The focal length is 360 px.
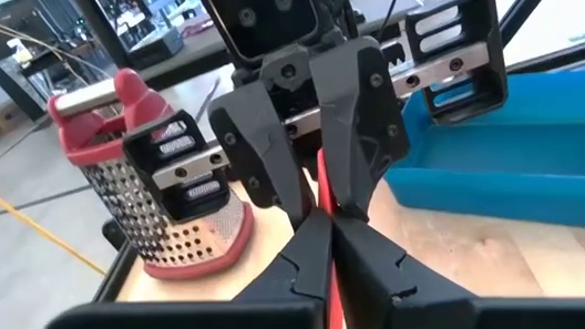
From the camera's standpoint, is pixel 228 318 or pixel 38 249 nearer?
pixel 228 318

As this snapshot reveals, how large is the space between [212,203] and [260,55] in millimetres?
84

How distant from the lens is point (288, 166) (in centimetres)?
12.4

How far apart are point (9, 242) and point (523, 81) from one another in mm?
3464

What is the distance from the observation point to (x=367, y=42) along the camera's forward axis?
14.5cm

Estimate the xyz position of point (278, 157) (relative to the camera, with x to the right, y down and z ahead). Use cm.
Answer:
(-0.5, -0.2, 12.9)

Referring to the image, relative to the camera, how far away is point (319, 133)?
17.8 centimetres

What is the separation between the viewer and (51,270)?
2228 millimetres

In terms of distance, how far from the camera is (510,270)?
32.1cm

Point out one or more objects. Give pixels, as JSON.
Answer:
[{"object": "red utensil", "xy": [336, 316]}]

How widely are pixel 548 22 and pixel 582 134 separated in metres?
0.243

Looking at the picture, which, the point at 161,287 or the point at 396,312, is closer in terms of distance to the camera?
the point at 396,312

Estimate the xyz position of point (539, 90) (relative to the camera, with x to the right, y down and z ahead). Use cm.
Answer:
(30.6, -9.2, 43.8)

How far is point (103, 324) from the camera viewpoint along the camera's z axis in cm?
3.6

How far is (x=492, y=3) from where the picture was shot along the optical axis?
0.150 metres

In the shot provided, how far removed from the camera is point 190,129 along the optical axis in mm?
183

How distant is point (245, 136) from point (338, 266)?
0.071m

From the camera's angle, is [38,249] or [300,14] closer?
[300,14]
